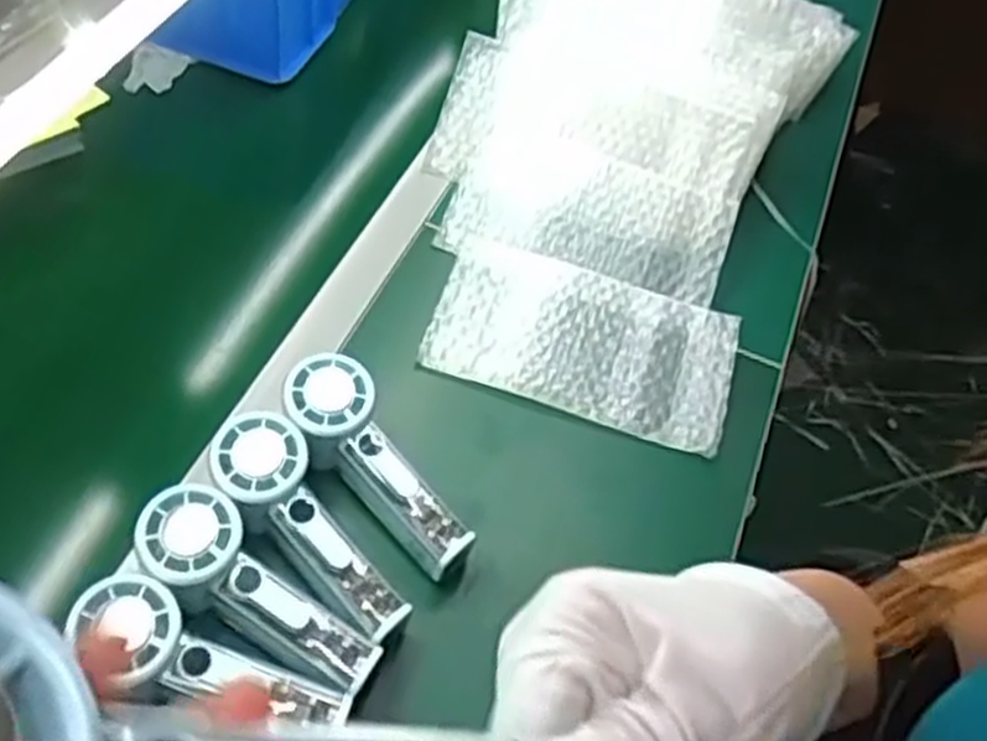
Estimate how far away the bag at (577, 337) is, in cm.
72.6
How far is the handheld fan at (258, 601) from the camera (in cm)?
55.4
